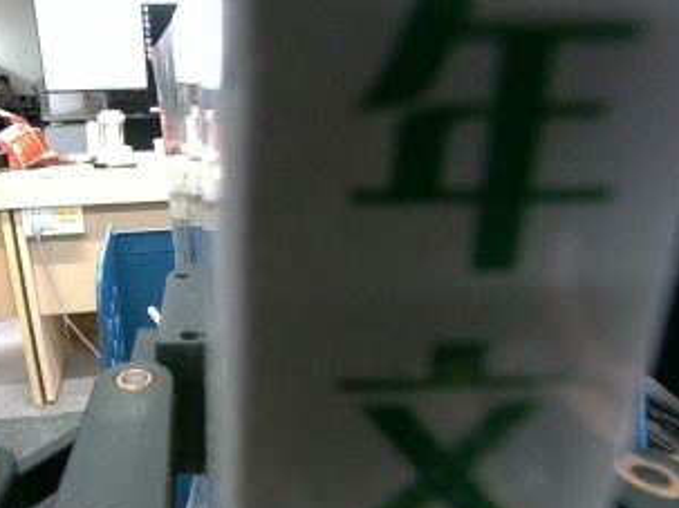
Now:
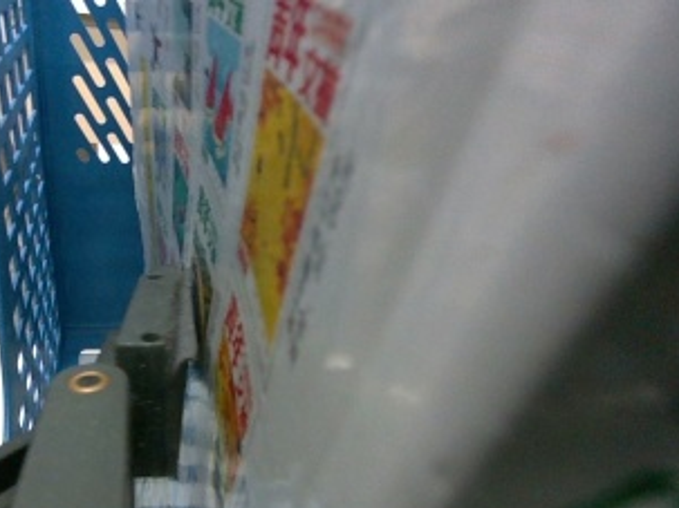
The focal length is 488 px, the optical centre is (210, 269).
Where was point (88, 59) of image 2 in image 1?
hidden
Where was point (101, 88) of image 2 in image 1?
hidden
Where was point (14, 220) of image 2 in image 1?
out of view
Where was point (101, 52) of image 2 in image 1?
hidden
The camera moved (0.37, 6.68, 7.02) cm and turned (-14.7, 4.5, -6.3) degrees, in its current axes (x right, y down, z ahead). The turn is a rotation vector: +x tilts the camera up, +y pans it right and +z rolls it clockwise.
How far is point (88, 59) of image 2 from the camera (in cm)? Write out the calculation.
Match in image 1: hidden, so can't triangulate
Depth ≈ 23.8 cm
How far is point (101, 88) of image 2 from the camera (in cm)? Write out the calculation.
Match in image 1: hidden, so can't triangulate
Depth ≈ 24.7 cm
